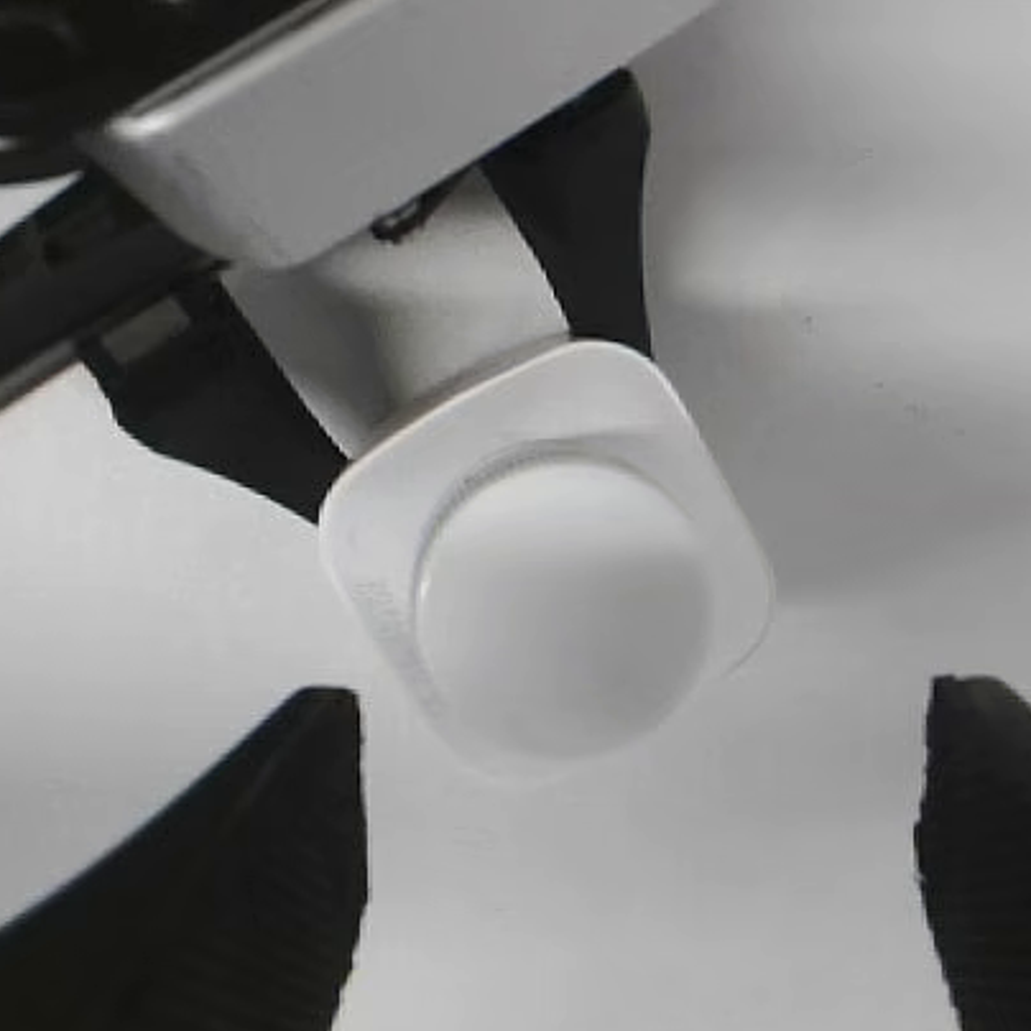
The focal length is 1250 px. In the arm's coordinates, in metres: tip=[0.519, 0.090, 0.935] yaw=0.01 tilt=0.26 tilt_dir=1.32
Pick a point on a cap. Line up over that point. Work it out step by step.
Cap: at (562, 595)
Spot straight below the gripper: (624, 660)
Gap right in the image ≈ -0.008 m
Gap up in the image ≈ 0.008 m
Image right, in the arm's axes = (cos(yaw), sin(yaw)) = (cos(0.01), sin(0.01)) = (1.000, 0.010)
Image up, in the arm's axes = (-sin(yaw), cos(yaw)) = (-0.010, 1.000)
Move = gap right * image right + gap up * image up = -0.008 * (1.000, 0.010) + 0.008 * (-0.010, 1.000) = (-0.008, 0.008) m
Target = tip + move = (0.519, 0.090) + (-0.008, 0.008) = (0.511, 0.098) m
Distance to move = sqrt((-0.008)^2 + 0.008^2) = 0.011 m
Lined up before the move (within 0.02 m)? 0.011 < 0.02, so yes
